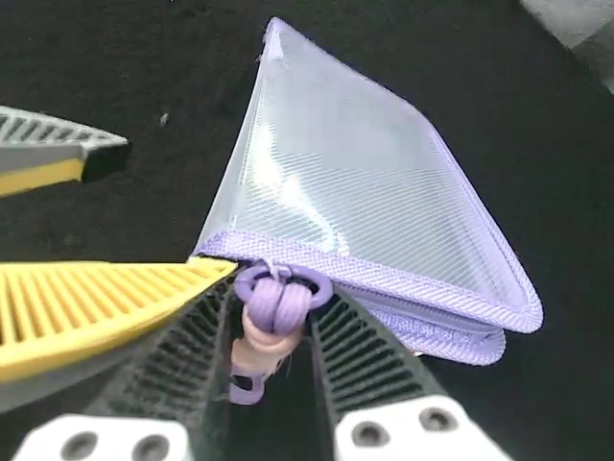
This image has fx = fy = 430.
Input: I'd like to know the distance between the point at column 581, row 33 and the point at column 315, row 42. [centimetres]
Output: 24.7cm
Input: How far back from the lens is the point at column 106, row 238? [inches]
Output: 9.5in
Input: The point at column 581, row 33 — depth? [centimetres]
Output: 38.4cm
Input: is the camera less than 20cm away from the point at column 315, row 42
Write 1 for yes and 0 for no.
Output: 0
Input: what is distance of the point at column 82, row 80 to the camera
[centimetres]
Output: 26.6cm
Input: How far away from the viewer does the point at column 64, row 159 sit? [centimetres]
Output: 17.0cm
